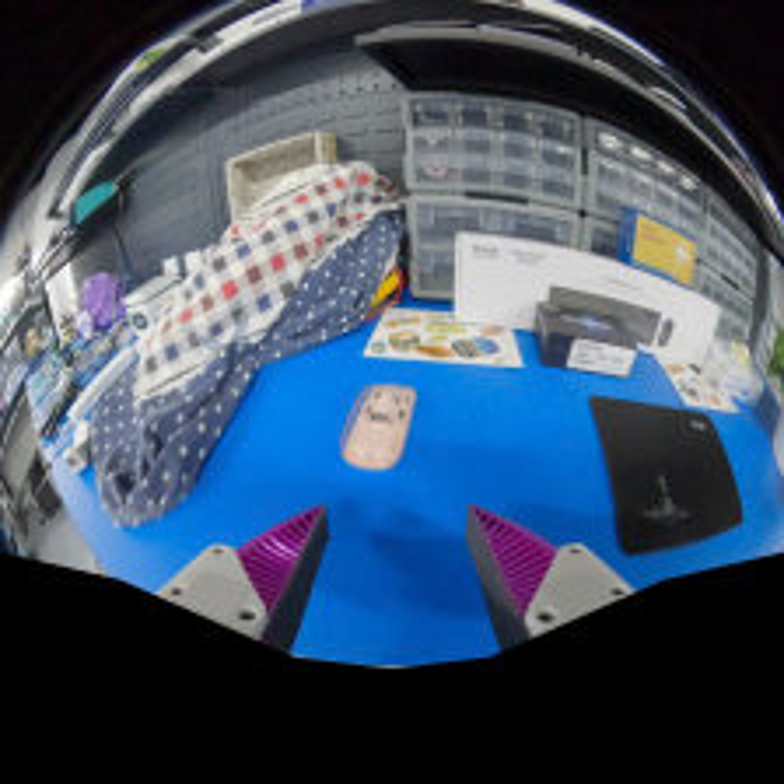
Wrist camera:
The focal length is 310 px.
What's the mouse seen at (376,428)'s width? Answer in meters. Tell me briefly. The estimated width of the mouse seen at (376,428) is 0.062 m.
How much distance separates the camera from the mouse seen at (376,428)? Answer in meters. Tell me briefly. From where the picture was taken, the mouse seen at (376,428) is about 0.280 m away.
